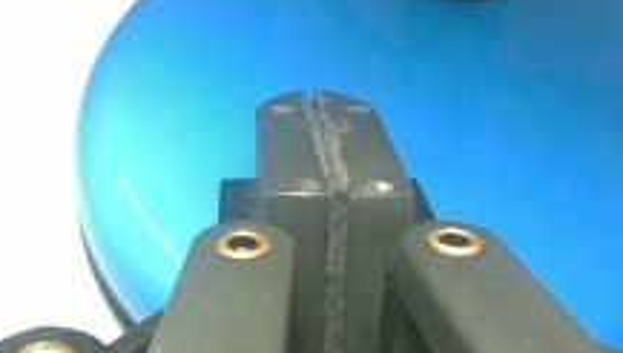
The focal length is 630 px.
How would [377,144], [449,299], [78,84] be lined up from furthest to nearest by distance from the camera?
[78,84]
[377,144]
[449,299]

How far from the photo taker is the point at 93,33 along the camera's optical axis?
17.3 cm

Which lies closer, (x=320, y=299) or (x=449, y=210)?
(x=320, y=299)

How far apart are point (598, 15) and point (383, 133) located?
0.08 meters

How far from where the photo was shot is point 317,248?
8.1 cm

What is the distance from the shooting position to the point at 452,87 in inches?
5.10

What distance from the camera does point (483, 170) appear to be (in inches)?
4.68

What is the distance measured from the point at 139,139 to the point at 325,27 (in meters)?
0.05

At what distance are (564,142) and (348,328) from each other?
0.214 feet

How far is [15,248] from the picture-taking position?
0.441 feet

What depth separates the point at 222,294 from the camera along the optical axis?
0.209 feet

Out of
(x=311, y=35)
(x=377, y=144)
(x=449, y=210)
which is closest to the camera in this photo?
(x=377, y=144)

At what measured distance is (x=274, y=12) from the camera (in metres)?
0.14

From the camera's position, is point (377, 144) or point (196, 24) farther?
point (196, 24)

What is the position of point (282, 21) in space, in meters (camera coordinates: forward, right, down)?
(0.139, -0.007, -0.035)

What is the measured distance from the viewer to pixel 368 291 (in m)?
0.08

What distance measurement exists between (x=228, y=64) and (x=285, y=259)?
7.2 cm

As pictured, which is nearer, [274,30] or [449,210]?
[449,210]

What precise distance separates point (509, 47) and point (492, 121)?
2.2 cm

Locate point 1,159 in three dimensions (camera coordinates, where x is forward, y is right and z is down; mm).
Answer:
(148, -76, -4)

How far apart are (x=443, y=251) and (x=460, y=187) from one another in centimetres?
4.6

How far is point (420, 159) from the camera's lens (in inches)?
4.70

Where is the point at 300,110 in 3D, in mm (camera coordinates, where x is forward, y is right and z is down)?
(102, -2, -11)
